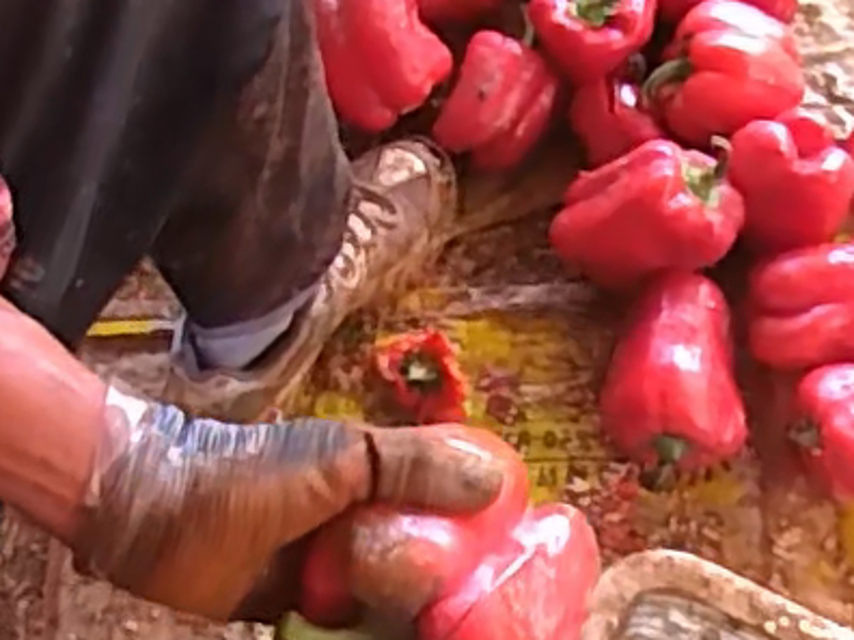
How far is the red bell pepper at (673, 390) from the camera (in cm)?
79.5
